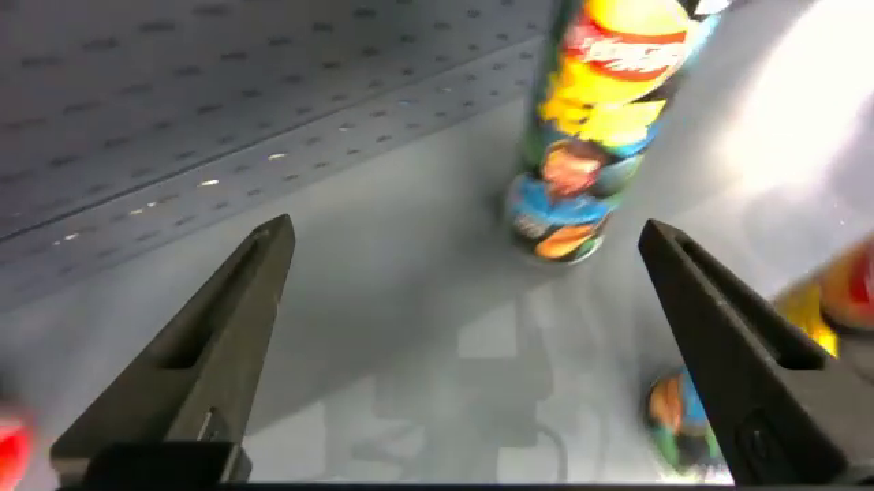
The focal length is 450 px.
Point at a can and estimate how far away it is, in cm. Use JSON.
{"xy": [623, 42], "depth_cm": 15.9}
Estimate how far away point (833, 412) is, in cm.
6.9
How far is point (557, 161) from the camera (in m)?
0.22
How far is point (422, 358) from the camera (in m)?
0.26
